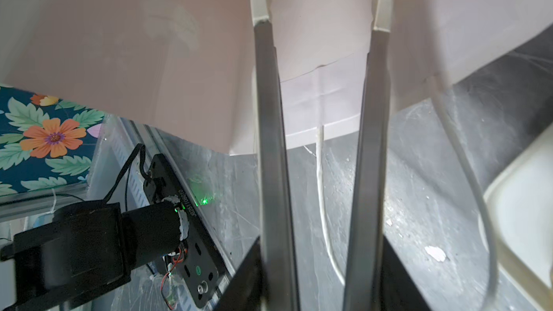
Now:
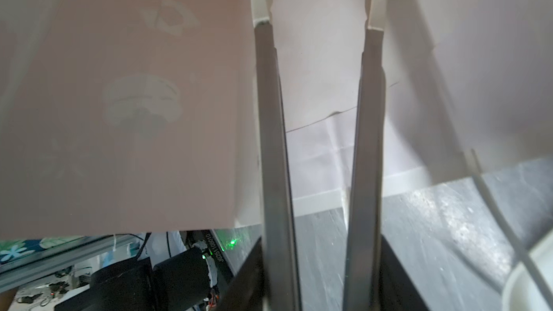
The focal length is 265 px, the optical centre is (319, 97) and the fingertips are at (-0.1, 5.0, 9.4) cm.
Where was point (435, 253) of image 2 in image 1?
[422, 185]
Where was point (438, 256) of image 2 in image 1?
[423, 187]
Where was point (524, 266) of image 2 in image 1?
[493, 188]
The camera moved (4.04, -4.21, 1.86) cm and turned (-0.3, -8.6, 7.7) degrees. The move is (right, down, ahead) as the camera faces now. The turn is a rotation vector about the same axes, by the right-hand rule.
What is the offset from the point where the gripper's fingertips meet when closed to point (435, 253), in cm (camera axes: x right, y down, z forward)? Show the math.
Same point in image 1: (422, 185)
Lens distortion: small
Without the rotation = (422, 185) rotated by (0.3, 8.6, -7.7) degrees = (483, 172)
Parallax in y = 172 - 253 = -81 px
Pixels from centre = 172 - 97 = 75 px
Depth = (focal length * move down - pixels from centre * move ahead) / parallax = (265 * (-4.21) - 75 * 1.86) / (-81) = (-1115.65 - 139.5) / (-81) = -1255.15 / (-81) = 15.5 cm
Right of the camera ≈ 6.8 cm
Down from the camera ≈ 8.6 cm
From the fingertips = (right, down, depth) - fingertips = (6.8, 8.6, 15.5) - (-0.1, 5.0, 9.4) = (6.9, 3.6, 6.1) cm
Between the fingers? no
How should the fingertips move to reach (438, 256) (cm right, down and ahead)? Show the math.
Same point in image 1: (423, 187)
Lens distortion: small
Without the rotation = (423, 187) rotated by (0.3, 8.6, -7.7) degrees = (484, 174)
Parallax in y = 174 - 256 = -82 px
Pixels from centre = 174 - 97 = 77 px
Depth = (focal length * move down - pixels from centre * move ahead) / parallax = (265 * (-4.21) - 77 * 1.86) / (-82) = (-1115.65 - 143.22) / (-82) = -1258.87 / (-82) = 15.4 cm
Right of the camera ≈ 6.9 cm
Down from the camera ≈ 8.7 cm
From the fingertips = (right, down, depth) - fingertips = (6.9, 8.7, 15.4) - (-0.1, 5.0, 9.4) = (7.0, 3.7, 6.0) cm
Between the fingers? no
